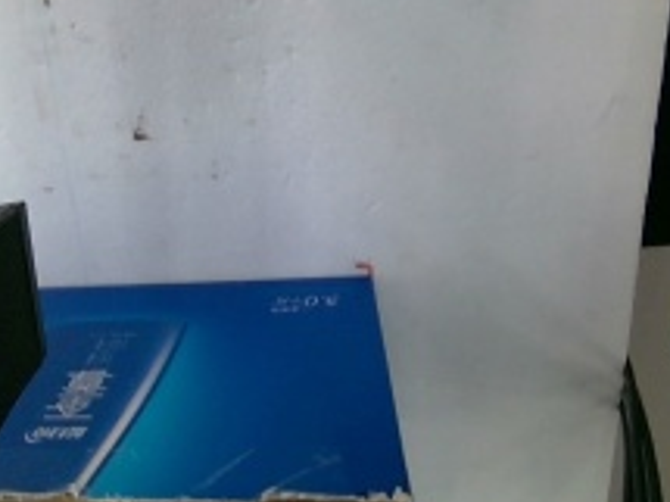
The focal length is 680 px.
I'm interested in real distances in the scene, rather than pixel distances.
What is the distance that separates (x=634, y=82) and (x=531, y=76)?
51 mm

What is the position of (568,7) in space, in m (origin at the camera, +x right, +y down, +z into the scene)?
(0.110, -0.115, 0.319)

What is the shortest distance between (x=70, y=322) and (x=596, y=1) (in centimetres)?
29.5

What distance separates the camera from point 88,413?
25.5 centimetres

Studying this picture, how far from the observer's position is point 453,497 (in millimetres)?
429

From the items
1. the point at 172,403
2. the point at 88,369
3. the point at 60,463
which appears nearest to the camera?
the point at 60,463

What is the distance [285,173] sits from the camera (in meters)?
0.34

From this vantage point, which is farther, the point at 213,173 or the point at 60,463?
the point at 213,173

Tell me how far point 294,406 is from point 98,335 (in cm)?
11.1

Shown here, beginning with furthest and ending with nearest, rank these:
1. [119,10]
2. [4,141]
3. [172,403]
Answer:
[4,141], [119,10], [172,403]

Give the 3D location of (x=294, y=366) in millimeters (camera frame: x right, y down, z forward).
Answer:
(-17, 48, 284)

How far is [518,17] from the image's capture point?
12.60 inches

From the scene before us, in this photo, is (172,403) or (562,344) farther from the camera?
(562,344)

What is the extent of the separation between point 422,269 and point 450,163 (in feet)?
0.20

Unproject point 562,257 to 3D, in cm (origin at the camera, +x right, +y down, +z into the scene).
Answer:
(12.1, 0.3, 36.9)

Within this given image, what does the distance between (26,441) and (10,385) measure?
17.2 cm

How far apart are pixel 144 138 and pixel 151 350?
0.11 m

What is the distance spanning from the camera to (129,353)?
29.5 cm

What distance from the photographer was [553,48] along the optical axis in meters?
0.33

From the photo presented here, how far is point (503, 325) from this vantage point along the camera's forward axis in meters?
0.38

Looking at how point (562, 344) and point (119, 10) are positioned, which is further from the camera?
point (562, 344)

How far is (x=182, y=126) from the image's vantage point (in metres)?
0.33

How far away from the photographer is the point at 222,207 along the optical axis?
351 mm
